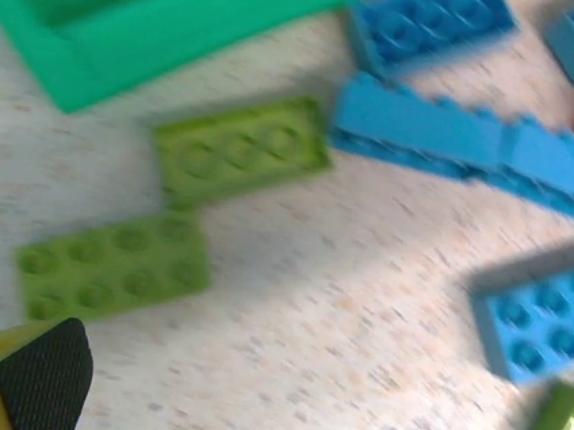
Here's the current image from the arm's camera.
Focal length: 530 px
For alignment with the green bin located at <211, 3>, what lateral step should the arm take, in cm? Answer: Should be 4.5 cm left.
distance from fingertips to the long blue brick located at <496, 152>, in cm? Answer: That's about 12.2 cm.
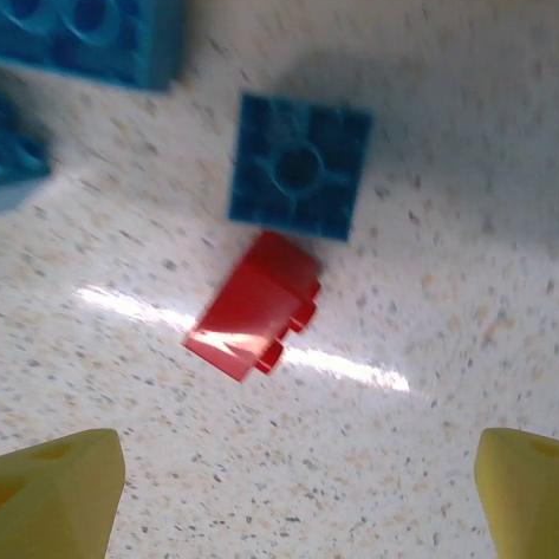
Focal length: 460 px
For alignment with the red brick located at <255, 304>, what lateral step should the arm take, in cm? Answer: Should be 1.0 cm left.
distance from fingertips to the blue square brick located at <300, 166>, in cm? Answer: That's about 6.6 cm.
